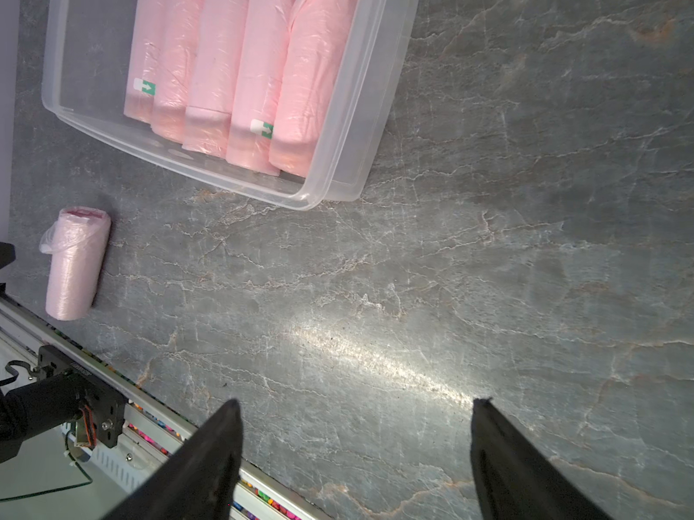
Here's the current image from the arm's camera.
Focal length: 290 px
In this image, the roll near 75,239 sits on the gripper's left.
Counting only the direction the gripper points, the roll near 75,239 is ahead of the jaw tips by 0.249 meters.
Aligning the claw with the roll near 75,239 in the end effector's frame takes 0.330 meters to the left and 0.051 meters down.
